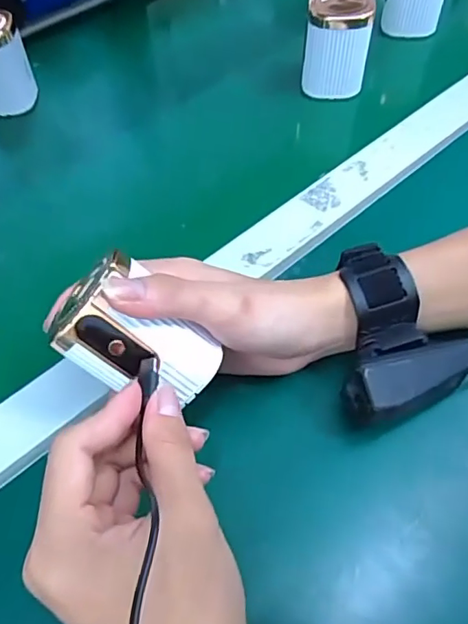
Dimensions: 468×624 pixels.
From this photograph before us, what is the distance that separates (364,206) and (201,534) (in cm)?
28.7

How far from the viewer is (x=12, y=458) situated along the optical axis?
293 millimetres

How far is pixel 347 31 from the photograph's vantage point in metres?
0.455

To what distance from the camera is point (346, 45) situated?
465 mm

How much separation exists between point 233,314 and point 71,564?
0.414 feet

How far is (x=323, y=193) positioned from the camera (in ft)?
1.374

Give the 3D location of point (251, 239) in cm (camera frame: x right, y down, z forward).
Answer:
(1.2, -5.2, 39.0)

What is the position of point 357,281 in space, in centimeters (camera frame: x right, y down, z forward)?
(6.6, -1.6, 29.2)

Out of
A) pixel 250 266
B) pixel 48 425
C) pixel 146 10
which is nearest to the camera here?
pixel 48 425

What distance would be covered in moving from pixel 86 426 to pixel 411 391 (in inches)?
6.69

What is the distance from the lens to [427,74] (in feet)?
2.467

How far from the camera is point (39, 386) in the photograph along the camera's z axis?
317 mm

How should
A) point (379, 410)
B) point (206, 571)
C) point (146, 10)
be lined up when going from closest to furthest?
point (206, 571) → point (379, 410) → point (146, 10)

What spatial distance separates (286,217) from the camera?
1.316 ft

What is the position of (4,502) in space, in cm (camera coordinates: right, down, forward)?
(-12.8, 10.6, 28.6)

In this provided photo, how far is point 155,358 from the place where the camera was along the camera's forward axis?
0.814 feet

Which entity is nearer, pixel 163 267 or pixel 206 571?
pixel 206 571

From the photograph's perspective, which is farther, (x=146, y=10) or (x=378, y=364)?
(x=146, y=10)

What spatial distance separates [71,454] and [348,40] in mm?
415

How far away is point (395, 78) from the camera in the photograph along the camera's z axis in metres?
0.752

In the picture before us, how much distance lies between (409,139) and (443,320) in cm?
20.4

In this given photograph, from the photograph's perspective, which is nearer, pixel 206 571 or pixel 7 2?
pixel 206 571

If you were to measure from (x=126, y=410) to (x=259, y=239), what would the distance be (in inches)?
7.99
